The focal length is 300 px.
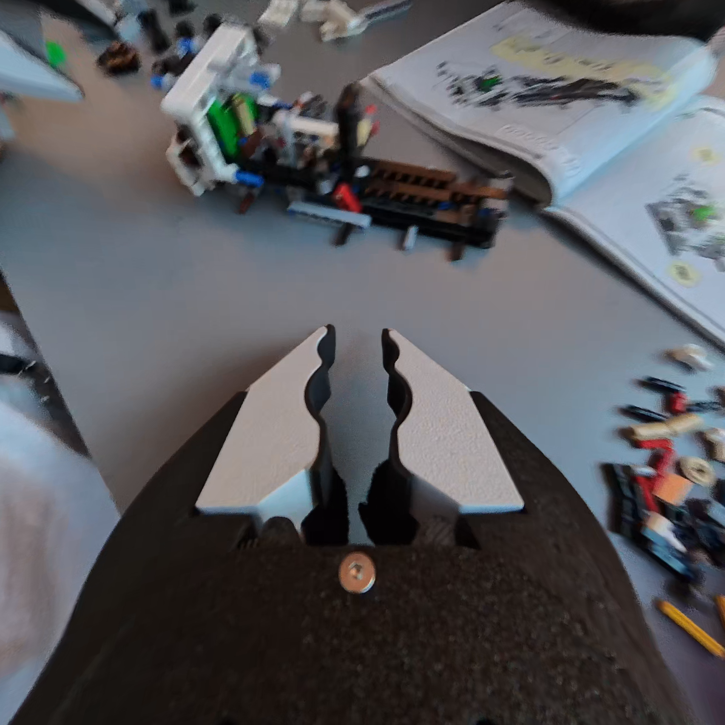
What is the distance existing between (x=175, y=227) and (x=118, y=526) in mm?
205

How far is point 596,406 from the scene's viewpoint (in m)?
0.161

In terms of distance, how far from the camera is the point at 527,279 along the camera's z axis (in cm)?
18.7

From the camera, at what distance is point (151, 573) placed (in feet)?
0.174

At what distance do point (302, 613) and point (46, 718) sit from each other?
33 millimetres

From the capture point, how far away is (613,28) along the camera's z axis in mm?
261

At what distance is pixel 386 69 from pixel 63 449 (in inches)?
13.92

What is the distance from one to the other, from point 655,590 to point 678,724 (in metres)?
0.140

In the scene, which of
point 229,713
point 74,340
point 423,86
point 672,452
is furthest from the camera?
point 423,86

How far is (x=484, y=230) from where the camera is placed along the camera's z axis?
0.190 metres

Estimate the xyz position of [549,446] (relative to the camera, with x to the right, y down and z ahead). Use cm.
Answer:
(9.5, 4.3, 15.4)

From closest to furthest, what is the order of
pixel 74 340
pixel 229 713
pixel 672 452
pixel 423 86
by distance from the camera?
1. pixel 229 713
2. pixel 672 452
3. pixel 74 340
4. pixel 423 86

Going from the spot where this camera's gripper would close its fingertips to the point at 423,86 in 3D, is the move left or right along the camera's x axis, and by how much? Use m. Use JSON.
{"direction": "right", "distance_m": 0.050}

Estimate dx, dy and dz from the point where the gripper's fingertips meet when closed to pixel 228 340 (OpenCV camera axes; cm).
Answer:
(-7.7, 0.2, 2.4)

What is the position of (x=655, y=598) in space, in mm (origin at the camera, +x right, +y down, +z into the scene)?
(127, 102, 132)

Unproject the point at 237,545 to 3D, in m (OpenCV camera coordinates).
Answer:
(-0.023, 0.034, 0.057)

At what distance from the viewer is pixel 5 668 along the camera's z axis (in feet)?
0.433

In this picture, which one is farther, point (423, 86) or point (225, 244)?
point (423, 86)

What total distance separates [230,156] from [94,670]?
22.0 centimetres

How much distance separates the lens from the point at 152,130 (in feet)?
0.774

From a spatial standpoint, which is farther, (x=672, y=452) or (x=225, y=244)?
(x=225, y=244)

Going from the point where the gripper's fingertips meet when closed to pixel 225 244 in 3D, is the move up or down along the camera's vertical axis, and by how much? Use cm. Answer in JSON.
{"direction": "up", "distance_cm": 6.2}

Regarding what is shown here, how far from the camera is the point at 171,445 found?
157 millimetres

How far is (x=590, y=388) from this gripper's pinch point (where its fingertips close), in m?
0.128

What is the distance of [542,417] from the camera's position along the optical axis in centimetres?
15.9

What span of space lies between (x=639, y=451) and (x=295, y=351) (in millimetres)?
176

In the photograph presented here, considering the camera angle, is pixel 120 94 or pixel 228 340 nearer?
pixel 228 340
